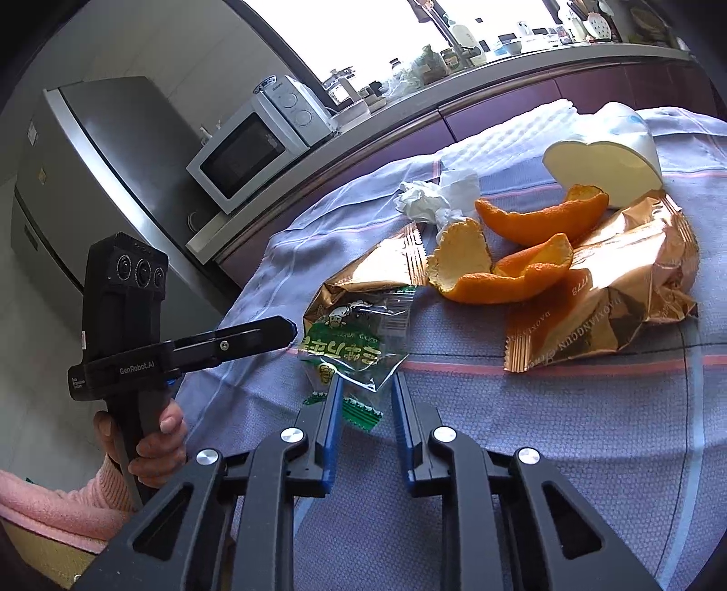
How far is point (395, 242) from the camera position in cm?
18.0

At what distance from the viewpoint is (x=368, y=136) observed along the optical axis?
1.718 ft

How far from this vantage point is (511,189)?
0.601 ft

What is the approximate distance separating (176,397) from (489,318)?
14.33 inches

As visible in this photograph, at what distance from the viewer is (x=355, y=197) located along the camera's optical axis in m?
0.336

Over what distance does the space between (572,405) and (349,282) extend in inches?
4.89

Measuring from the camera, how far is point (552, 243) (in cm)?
9.5

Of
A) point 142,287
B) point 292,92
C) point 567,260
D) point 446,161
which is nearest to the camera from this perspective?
point 567,260

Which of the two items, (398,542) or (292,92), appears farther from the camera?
(292,92)

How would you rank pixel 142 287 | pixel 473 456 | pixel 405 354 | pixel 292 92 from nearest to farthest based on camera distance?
pixel 473 456, pixel 405 354, pixel 142 287, pixel 292 92

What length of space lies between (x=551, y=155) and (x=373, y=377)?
0.181 meters

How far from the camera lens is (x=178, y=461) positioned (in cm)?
15.6

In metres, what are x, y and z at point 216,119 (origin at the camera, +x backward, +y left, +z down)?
(-0.818, 0.618, -0.808)

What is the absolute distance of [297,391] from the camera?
0.169m

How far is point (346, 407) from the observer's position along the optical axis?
0.400 ft

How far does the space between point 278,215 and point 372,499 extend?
2.231ft

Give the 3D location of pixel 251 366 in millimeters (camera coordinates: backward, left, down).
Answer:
(-223, 98, 44)

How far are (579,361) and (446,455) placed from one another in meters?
0.065

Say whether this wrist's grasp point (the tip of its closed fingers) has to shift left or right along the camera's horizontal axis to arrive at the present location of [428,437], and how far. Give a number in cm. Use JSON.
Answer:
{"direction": "right", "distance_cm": 1.9}

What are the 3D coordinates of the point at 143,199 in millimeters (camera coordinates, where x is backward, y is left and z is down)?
(-588, 670, -349)

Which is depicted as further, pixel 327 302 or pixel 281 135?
pixel 281 135

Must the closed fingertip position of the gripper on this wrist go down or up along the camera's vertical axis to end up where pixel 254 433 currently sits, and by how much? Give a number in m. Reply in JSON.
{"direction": "down", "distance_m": 0.043}

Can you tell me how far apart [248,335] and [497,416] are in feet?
0.428

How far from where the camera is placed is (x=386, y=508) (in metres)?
0.092

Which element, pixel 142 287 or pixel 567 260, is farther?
pixel 142 287

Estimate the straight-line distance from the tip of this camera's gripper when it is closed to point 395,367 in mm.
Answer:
19

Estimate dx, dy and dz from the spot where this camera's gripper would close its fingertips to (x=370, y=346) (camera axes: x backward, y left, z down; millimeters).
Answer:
(-14, -1, -20)
